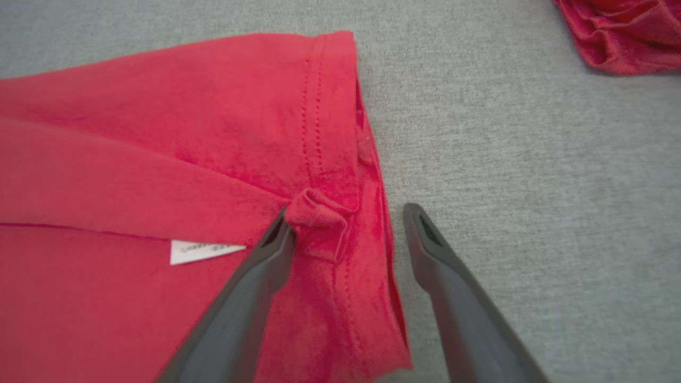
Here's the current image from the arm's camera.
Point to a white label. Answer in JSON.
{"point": [205, 250]}

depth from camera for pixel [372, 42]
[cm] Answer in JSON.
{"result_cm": 12.9}

